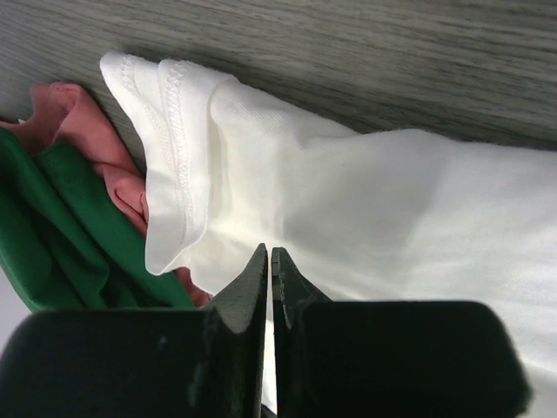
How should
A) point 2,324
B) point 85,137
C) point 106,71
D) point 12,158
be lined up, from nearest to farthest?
point 106,71
point 12,158
point 85,137
point 2,324

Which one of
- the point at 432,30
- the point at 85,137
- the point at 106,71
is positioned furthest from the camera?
the point at 85,137

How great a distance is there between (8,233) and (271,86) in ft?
0.503

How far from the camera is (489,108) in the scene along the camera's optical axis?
89 millimetres

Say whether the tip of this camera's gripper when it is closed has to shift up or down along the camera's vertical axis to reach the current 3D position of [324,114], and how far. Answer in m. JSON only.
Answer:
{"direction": "up", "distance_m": 0.051}

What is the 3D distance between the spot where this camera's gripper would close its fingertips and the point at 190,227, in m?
0.048

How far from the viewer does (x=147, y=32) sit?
0.136 m

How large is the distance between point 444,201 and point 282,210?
62 mm

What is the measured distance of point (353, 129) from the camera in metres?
0.115

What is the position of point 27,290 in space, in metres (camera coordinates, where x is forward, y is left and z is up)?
(0.175, 0.131, -0.041)

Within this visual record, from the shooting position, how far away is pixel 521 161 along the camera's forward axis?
0.084m

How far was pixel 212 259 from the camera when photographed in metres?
0.183

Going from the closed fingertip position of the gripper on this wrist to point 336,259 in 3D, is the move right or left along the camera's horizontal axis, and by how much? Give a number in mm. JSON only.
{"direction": "right", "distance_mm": 26}

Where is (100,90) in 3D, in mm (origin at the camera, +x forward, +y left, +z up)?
(178, 94, 63)

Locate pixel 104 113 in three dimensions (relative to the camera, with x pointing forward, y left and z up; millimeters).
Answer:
(189, 98, 54)

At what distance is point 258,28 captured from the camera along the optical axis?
110mm

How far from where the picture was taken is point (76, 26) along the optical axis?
156 millimetres

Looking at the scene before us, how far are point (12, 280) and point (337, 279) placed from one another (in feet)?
0.550

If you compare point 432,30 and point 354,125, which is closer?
point 432,30

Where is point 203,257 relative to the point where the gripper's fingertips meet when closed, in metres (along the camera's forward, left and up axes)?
(0.034, 0.038, -0.007)

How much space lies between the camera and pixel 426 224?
0.342 feet

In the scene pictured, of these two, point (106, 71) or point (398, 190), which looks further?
point (106, 71)

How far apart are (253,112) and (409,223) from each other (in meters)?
0.061

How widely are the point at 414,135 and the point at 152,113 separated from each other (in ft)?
0.368

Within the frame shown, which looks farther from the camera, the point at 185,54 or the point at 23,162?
the point at 23,162

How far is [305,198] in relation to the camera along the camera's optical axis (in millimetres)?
126

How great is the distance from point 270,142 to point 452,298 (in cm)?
8.4
